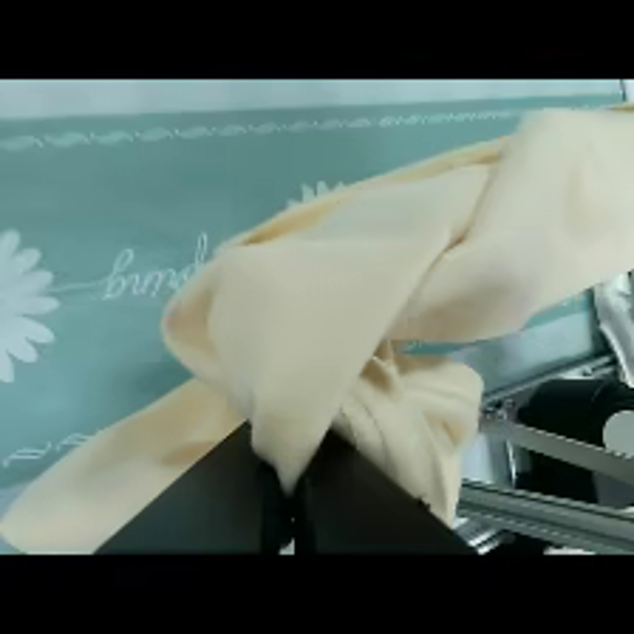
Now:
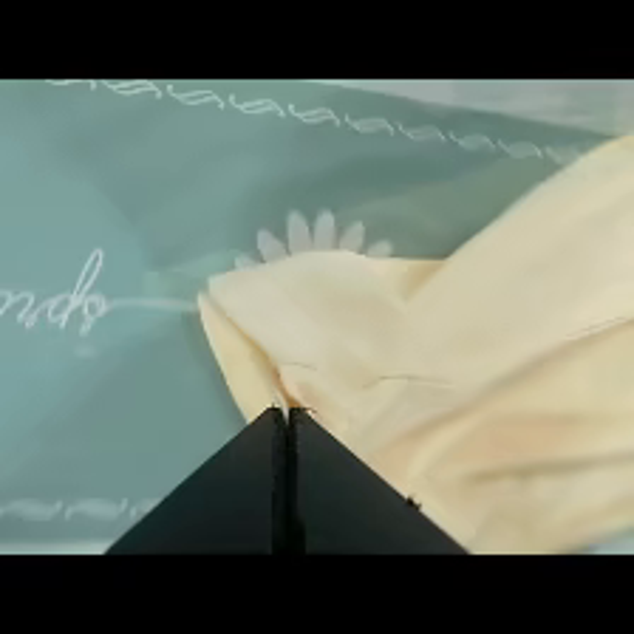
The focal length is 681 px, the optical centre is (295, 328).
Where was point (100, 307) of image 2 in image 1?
out of view
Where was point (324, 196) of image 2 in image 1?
out of view
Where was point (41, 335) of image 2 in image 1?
out of view
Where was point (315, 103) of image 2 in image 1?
out of view
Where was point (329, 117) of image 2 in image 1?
out of view
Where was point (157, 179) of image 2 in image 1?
out of view
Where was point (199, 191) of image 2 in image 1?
out of view
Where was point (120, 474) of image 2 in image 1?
out of view
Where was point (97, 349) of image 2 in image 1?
out of view
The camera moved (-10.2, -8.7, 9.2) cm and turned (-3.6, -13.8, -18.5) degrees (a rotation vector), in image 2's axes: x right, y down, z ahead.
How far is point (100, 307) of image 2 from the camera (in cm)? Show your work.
Same point in image 1: out of view, so can't triangulate
Depth by eye ≈ 37.3 cm
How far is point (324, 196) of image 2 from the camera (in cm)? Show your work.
Same point in image 1: out of view, so can't triangulate
Depth by eye ≈ 40.2 cm
